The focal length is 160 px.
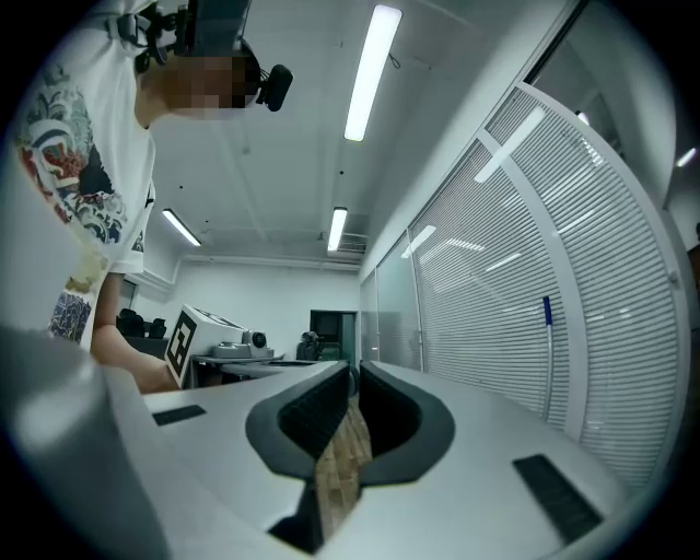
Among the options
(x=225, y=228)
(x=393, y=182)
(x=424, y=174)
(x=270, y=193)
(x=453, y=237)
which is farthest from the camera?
(x=225, y=228)

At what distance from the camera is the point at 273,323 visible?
3.50m

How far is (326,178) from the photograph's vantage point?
8.016 ft

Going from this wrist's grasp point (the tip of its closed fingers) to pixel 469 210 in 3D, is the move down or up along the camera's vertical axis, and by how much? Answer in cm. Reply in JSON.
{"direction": "up", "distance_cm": 54.5}

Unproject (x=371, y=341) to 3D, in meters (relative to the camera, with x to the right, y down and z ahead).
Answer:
(0.337, 1.119, 2.906)

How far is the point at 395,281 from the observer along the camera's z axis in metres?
2.13

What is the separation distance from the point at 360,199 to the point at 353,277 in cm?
195.5

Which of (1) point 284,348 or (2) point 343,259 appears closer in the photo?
(1) point 284,348

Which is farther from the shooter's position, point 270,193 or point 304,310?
point 304,310

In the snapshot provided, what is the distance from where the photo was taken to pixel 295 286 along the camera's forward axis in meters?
3.86

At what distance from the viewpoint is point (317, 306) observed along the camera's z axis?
12.699ft

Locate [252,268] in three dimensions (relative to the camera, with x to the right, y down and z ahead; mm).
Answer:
(-2472, -298, 3687)

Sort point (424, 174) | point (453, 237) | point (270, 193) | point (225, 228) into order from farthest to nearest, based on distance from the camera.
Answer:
point (225, 228)
point (270, 193)
point (424, 174)
point (453, 237)

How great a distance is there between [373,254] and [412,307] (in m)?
1.62

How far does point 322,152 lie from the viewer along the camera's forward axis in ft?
6.58

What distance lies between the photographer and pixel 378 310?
2664 mm

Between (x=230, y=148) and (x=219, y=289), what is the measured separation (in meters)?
3.07

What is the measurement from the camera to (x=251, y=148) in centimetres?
173.0

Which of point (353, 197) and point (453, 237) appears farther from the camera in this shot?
point (353, 197)

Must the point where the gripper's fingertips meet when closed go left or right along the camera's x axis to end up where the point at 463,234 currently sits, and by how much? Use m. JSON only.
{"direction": "right", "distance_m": 0.800}

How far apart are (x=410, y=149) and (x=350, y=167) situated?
1.01m

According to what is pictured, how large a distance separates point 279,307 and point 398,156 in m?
3.74

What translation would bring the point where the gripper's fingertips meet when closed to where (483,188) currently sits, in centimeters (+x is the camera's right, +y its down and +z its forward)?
(85.3, -64.8, 71.3)

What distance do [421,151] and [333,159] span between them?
1.30 metres

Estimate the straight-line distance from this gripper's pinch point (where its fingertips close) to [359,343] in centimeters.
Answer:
392.1

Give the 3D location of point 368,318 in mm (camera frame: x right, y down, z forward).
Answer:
(302, 763, 3236)

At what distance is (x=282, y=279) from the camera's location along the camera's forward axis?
3818 millimetres
